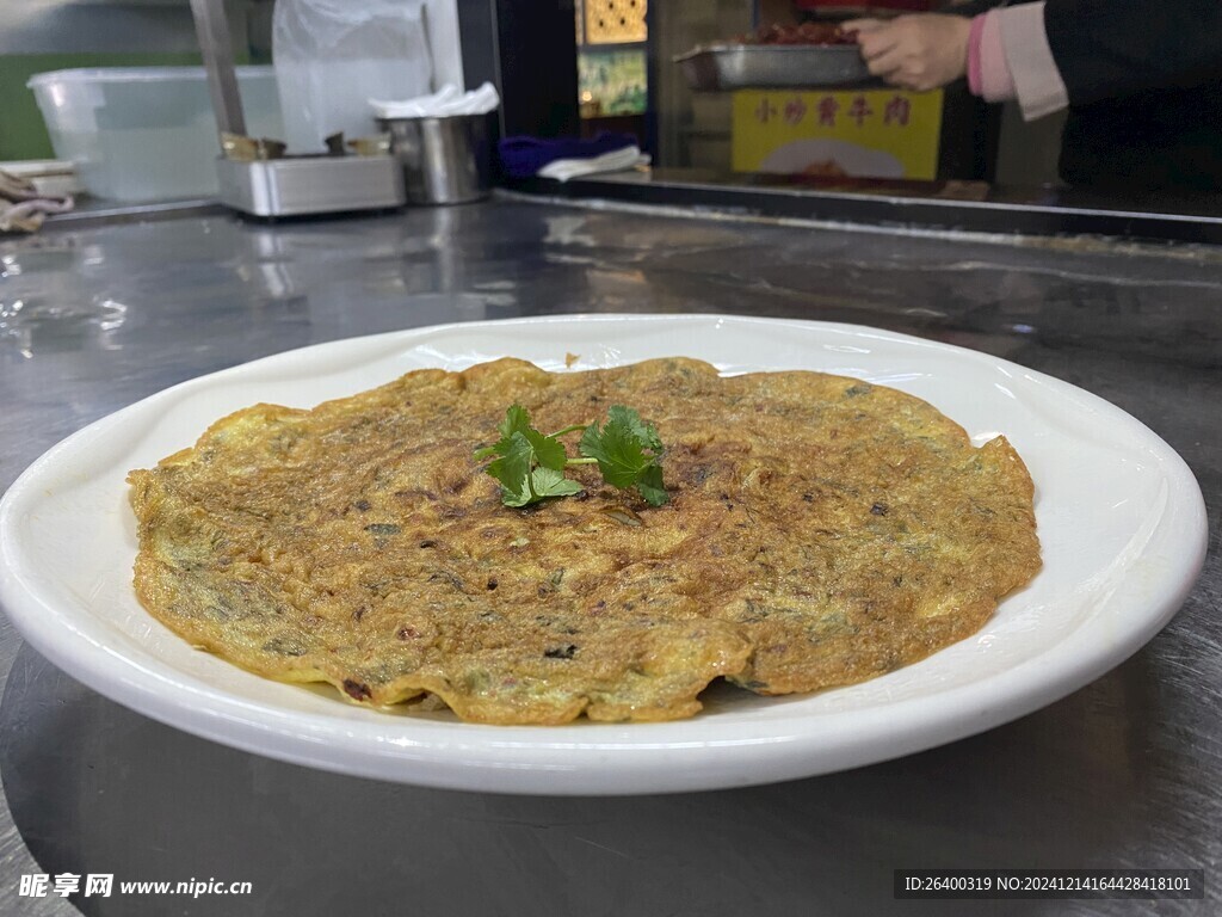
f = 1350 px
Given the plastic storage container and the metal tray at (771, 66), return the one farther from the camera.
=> the plastic storage container
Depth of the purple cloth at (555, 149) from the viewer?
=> 1.85 meters
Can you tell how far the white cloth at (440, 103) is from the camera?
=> 1.85 meters
